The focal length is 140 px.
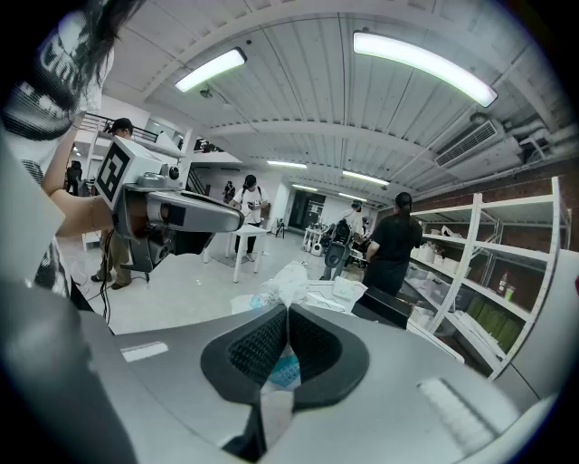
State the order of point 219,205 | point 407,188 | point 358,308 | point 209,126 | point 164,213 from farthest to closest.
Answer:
point 407,188 → point 209,126 → point 358,308 → point 219,205 → point 164,213

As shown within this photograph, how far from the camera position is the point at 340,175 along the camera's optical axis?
4.340 metres

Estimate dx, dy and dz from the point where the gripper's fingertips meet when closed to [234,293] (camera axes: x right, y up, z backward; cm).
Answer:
(-69.9, -71.4, -151.8)

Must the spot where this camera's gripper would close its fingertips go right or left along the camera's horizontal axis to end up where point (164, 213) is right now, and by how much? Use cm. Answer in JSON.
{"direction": "left", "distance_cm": 12.2}

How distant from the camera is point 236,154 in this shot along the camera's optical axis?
14.020 feet

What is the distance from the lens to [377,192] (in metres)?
4.857

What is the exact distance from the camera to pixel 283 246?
444.1cm

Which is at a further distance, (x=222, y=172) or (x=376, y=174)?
(x=222, y=172)

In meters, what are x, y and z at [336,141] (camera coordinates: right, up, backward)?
(1.019, 2.007, -2.577)

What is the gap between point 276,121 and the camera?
2319 millimetres

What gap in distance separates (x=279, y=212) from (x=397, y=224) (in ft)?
16.313

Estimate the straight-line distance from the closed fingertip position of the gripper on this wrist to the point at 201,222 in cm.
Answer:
10.9

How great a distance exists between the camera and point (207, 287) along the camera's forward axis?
154.5 centimetres

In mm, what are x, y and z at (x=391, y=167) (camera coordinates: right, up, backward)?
(2525, 1651, -2738)

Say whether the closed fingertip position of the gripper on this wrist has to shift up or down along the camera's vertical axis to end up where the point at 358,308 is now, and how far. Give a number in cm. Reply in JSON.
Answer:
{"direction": "down", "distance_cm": 27.4}

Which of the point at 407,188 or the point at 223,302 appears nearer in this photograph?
the point at 223,302

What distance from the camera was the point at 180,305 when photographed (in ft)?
3.653

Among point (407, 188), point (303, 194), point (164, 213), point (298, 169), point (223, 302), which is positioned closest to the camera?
point (164, 213)

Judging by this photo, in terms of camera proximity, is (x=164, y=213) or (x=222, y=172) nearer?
(x=164, y=213)

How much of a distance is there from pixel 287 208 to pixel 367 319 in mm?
5419

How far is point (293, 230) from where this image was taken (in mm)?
5699

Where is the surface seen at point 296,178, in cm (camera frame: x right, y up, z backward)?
(28.8, 228.9, -548.1)

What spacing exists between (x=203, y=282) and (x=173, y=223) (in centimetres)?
193.3

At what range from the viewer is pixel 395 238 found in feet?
3.268

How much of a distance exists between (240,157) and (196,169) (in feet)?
10.129

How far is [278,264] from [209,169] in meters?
5.789

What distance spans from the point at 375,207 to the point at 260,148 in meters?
5.050
